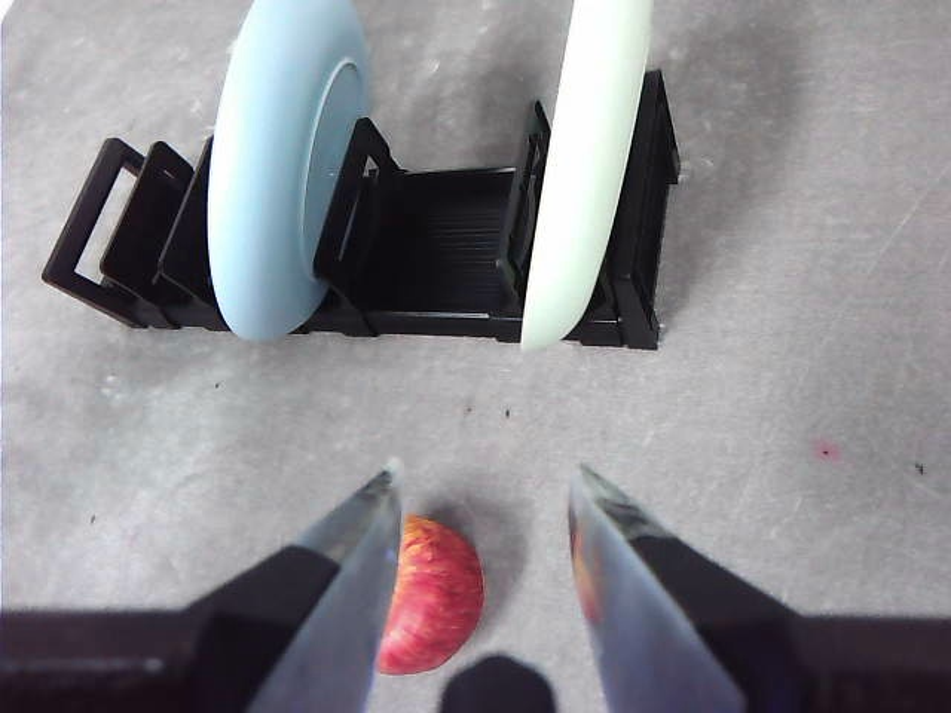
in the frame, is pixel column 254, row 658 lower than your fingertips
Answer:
Yes.
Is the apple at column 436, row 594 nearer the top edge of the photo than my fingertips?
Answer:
No.
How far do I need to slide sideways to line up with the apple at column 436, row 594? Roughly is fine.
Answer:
From here, 0.02 metres left.
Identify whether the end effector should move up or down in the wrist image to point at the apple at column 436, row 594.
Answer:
Down, in the image.
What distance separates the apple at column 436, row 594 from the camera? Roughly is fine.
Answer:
Roughly 0.29 metres from the viewpoint.
